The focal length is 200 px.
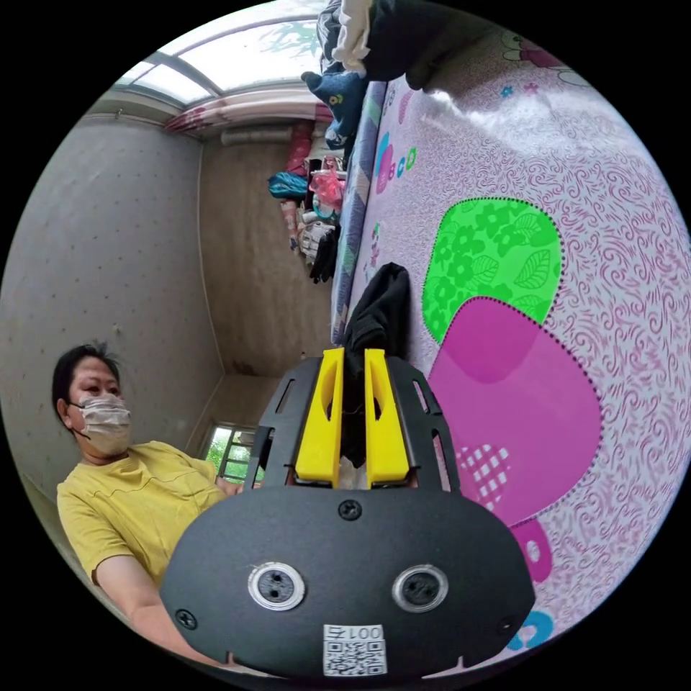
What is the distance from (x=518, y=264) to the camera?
0.081 m

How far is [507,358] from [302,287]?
2910 millimetres

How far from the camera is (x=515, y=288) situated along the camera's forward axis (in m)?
0.086

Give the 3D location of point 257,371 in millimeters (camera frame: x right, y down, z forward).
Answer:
(-1652, 348, 3547)

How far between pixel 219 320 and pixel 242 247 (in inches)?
48.30

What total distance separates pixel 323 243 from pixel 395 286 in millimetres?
1052

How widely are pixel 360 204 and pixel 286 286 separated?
2.403 m

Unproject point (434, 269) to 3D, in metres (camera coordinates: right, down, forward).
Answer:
(0.084, -0.080, 0.176)

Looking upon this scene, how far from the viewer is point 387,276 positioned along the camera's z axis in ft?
0.818

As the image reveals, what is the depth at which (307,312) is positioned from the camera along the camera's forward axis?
298.7 cm

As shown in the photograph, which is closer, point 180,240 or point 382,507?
point 382,507

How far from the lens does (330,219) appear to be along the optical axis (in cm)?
144.2

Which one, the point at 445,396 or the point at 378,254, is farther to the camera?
the point at 378,254

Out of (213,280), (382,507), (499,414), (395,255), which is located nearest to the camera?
(382,507)

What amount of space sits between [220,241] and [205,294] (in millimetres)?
854

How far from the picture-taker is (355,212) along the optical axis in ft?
1.842

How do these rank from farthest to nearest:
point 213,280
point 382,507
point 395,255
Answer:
point 213,280
point 395,255
point 382,507

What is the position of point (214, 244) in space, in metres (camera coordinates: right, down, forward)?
(-1.832, -1.505, 2.243)

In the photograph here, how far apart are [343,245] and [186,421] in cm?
307.4

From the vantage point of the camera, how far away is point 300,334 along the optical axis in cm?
319.0

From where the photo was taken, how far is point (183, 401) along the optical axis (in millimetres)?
2231

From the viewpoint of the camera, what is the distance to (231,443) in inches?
103.59
